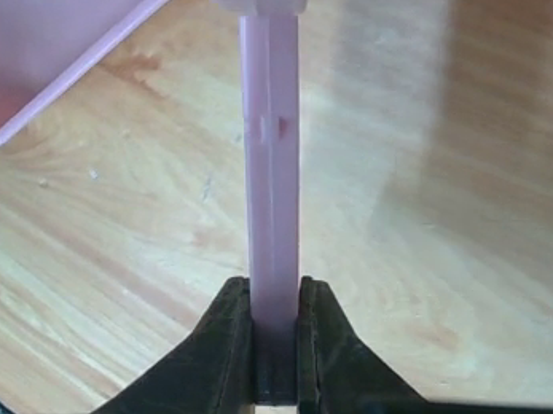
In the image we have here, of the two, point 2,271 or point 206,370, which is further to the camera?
point 2,271

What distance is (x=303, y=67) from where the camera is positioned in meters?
0.16

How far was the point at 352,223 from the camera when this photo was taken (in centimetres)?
17.6

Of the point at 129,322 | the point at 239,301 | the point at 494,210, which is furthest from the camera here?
the point at 129,322

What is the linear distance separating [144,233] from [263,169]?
115 mm

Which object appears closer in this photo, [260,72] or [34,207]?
[260,72]

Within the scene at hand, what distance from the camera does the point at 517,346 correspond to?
0.541 ft

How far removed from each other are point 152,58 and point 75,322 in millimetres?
123

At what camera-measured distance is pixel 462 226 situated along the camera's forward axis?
0.523 feet

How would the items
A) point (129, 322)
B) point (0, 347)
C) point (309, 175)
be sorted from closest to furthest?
point (309, 175)
point (129, 322)
point (0, 347)

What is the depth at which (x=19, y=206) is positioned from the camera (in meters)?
0.25

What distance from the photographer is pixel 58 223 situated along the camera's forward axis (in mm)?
244

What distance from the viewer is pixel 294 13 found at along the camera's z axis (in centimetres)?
10.5

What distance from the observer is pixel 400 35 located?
5.83 inches

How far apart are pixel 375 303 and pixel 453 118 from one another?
57 millimetres

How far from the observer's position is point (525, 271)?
0.16 m

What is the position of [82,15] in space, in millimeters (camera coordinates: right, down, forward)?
(-55, -55, 195)

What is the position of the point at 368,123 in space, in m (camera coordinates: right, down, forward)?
(0.022, -0.020, 0.161)

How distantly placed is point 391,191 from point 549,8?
0.06 meters

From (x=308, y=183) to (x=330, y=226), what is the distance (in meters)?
0.01

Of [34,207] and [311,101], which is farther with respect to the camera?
[34,207]

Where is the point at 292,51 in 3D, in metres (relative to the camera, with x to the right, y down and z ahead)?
(0.002, -0.024, 0.108)

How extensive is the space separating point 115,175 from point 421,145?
10.3 centimetres
